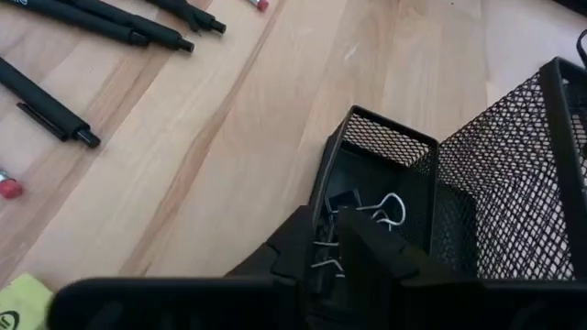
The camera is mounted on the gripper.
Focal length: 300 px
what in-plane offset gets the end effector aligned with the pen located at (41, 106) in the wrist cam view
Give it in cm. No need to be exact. left 13; up 3
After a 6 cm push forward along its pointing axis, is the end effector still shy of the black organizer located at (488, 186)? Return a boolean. false
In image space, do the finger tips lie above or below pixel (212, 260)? above
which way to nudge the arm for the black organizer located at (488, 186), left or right right
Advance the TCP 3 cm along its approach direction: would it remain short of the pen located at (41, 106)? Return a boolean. true
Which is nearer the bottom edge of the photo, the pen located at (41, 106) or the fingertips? the fingertips
